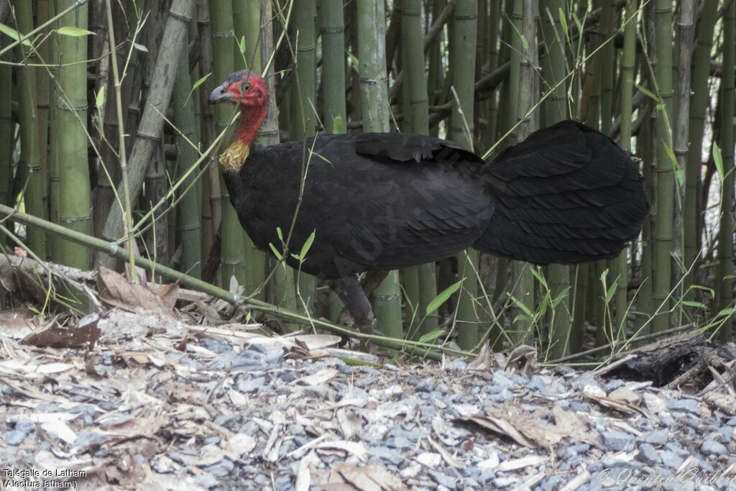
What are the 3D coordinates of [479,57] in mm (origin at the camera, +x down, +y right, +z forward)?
(-953, 565, 4246)

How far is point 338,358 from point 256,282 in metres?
0.95

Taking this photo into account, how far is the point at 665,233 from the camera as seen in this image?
9.77 ft

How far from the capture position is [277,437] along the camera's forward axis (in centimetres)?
169

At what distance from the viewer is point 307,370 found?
2014mm

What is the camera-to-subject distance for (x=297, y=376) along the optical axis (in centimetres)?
198

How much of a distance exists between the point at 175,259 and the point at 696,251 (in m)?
2.47

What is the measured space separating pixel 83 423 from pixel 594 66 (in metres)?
2.90

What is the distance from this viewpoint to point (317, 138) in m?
2.88

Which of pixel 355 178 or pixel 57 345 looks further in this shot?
pixel 355 178

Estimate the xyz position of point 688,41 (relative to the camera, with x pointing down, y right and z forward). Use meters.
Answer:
(-0.71, 1.11, 2.90)

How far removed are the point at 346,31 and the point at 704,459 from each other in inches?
122

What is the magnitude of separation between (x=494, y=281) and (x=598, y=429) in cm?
230

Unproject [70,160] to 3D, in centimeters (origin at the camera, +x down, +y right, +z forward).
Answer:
(-23, -82, 230)

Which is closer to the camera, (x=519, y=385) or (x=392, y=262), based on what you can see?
(x=519, y=385)

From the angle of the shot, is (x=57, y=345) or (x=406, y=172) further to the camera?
(x=406, y=172)

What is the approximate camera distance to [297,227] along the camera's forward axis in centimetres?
278

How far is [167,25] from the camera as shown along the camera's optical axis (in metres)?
2.48

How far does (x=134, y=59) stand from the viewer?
3090 mm

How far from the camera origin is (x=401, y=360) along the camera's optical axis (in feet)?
8.61

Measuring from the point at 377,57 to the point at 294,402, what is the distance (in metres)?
1.21
